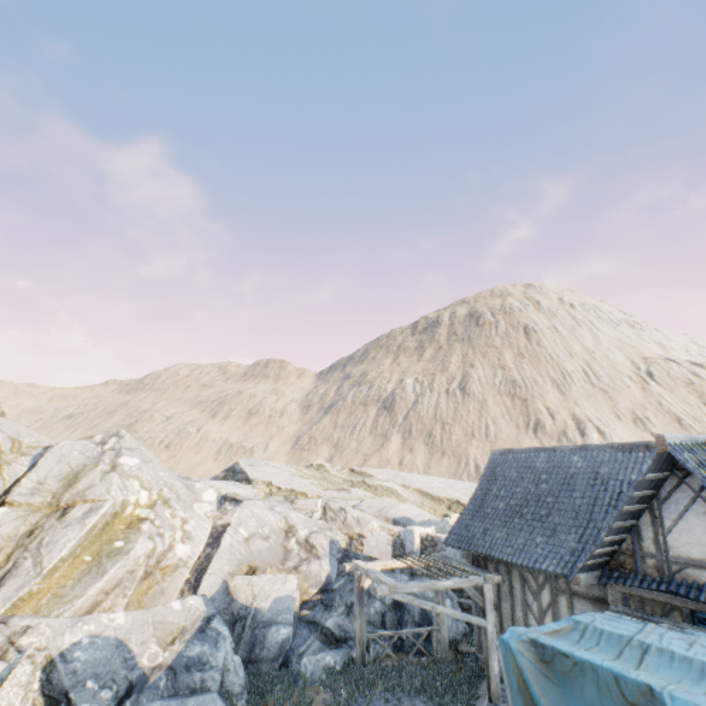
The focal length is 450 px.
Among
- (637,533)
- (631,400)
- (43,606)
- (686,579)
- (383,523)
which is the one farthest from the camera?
(631,400)

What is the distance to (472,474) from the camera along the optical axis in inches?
2381

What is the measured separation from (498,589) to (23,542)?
14498 millimetres

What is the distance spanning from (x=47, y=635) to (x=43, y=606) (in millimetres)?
1173

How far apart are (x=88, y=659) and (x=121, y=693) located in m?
1.25

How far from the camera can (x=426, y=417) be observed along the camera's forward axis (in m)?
75.3

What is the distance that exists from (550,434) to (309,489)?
47.0 m

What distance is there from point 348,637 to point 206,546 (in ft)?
20.2

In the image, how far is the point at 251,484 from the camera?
28.8 m

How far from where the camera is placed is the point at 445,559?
1414 centimetres

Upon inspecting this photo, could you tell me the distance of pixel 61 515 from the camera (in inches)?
576

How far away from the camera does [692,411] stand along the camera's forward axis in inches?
2568

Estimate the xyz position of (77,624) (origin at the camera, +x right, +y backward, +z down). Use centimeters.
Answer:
(-721, -1178, 716)

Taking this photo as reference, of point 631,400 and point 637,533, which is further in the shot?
point 631,400

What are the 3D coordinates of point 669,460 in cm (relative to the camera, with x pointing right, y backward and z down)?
(634, -904, 218)

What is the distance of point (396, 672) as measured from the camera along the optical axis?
13.0m

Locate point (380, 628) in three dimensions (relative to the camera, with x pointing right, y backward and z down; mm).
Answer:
(951, -15357, 9492)

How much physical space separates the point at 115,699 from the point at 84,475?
312 inches

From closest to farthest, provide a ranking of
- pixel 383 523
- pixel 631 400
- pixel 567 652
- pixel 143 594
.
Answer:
pixel 567 652 → pixel 143 594 → pixel 383 523 → pixel 631 400

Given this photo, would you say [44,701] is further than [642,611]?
Yes

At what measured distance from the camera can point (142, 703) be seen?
33.5 feet

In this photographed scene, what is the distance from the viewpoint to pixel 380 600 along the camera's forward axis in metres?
16.3

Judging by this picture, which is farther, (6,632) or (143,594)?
(143,594)
